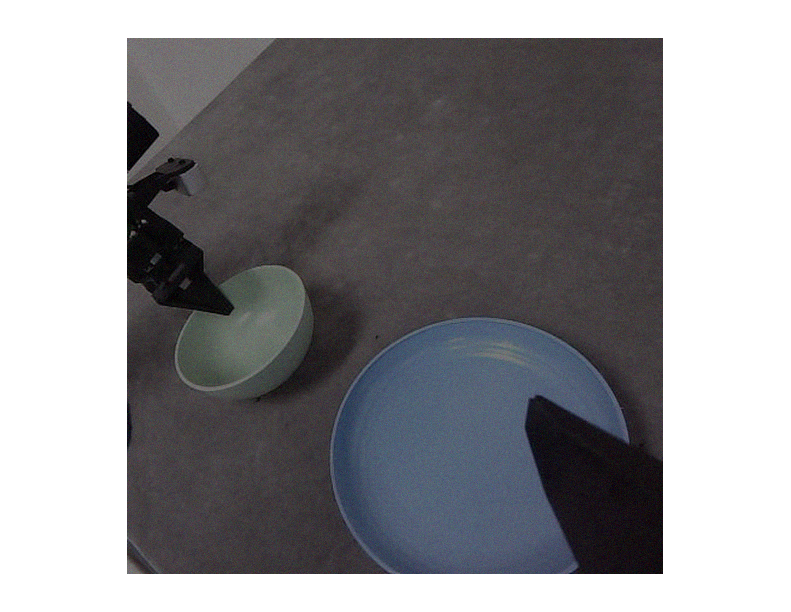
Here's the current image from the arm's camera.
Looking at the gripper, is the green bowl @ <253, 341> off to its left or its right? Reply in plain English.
With respect to the fingers, the green bowl @ <253, 341> is located on the left.
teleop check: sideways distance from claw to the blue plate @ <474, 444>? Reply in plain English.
Taken left-right from the claw, the blue plate @ <474, 444> is located 4.1 in right.
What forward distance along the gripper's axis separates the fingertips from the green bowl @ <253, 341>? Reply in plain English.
The green bowl @ <253, 341> lies ahead of the gripper tips, along the gripper axis, by 14.4 in.
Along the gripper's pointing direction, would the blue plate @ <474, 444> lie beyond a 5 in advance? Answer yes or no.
yes
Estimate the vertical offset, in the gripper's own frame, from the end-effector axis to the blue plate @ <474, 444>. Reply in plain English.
The up/down offset of the blue plate @ <474, 444> from the tool axis, in the gripper's own frame, is 6.9 in down.
